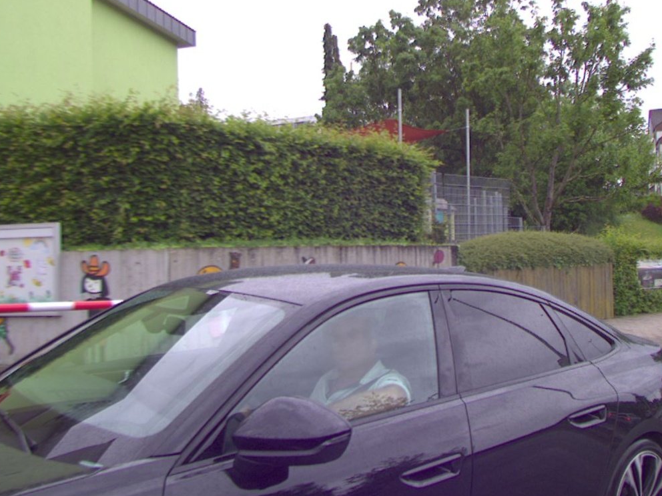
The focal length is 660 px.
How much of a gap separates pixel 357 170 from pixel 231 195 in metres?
2.36

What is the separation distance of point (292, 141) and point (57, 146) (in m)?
3.20

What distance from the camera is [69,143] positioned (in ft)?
28.2

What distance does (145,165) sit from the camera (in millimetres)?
8484

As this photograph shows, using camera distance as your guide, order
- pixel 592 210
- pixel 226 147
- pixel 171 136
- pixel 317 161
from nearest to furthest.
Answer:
pixel 171 136, pixel 226 147, pixel 317 161, pixel 592 210

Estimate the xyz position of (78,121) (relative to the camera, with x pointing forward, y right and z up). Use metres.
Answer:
(8.63, -3.23, 1.57)

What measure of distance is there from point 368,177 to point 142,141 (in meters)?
3.84

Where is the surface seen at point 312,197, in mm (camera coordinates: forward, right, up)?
(10290, -275, 764)

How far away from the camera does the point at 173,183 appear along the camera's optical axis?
875cm

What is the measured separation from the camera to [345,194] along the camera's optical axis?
10715 millimetres

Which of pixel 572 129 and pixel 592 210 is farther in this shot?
pixel 592 210

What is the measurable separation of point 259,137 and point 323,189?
1434 mm

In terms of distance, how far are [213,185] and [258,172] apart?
0.82m

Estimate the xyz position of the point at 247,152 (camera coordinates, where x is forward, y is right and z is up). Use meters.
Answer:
(9.41, -1.17, 1.30)

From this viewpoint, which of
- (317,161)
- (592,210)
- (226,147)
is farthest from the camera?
(592,210)

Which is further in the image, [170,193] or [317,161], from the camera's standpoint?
[317,161]

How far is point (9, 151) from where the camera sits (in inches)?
351

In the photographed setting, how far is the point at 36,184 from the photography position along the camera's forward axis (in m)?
8.77

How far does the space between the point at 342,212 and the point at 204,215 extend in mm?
2396

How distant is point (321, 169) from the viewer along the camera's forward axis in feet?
33.8

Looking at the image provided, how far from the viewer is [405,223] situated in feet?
38.5

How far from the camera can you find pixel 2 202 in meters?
8.98

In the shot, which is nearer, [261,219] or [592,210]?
[261,219]
